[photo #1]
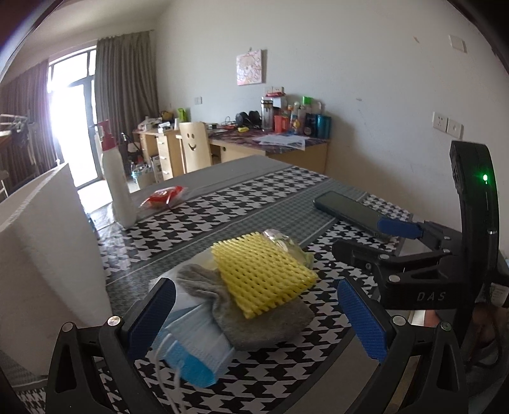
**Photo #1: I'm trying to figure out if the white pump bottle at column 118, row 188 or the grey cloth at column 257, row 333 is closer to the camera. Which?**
the grey cloth

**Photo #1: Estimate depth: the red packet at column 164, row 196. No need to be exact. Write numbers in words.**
thirty-seven centimetres

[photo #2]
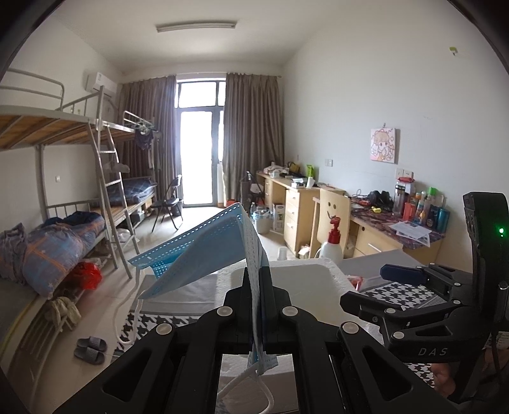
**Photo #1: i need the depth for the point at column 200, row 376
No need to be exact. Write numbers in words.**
nine centimetres

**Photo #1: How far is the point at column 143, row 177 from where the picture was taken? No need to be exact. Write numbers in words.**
two hundred nineteen centimetres

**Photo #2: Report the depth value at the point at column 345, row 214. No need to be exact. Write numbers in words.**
one hundred thirteen centimetres

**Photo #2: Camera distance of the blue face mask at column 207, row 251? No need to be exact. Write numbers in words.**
twelve centimetres

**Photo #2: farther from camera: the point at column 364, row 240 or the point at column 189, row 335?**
the point at column 364, row 240

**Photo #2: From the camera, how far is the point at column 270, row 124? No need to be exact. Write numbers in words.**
three hundred fifty-two centimetres

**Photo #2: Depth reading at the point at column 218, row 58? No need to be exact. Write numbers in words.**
two hundred seventy-nine centimetres

